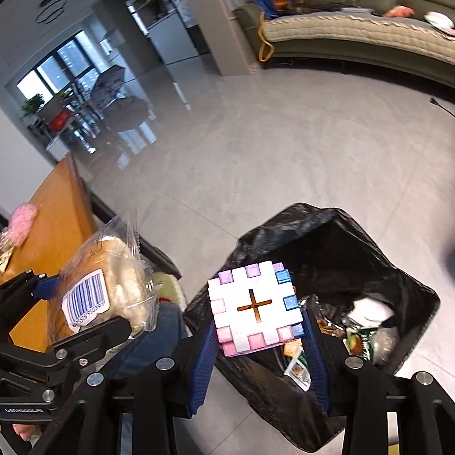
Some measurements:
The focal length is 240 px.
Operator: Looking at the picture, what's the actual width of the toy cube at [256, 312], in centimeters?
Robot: 3.8 centimeters
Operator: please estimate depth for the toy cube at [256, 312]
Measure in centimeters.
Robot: 10.4 centimeters
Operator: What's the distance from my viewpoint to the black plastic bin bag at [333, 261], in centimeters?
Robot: 46.1 centimeters
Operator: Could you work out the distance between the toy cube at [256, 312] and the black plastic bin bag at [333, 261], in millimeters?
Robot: 385 millimeters
